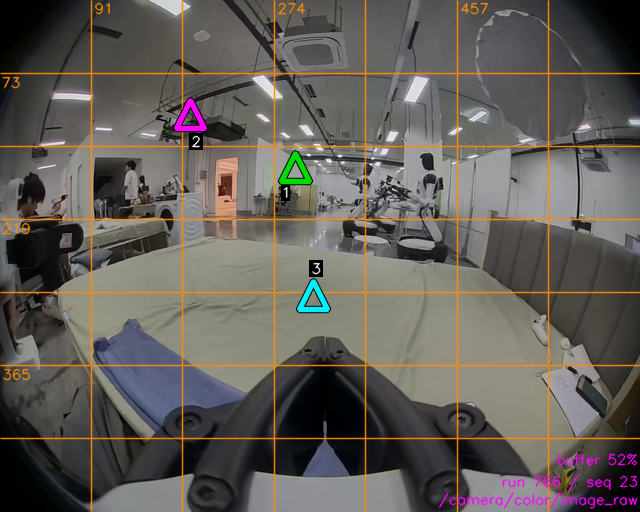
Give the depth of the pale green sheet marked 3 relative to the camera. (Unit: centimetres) Roughly 62 centimetres
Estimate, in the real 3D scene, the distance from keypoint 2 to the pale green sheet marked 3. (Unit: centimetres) Roughly 820 centimetres
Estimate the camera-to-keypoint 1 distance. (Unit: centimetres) Roughly 807 centimetres
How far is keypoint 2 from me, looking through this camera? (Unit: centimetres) Roughly 492 centimetres
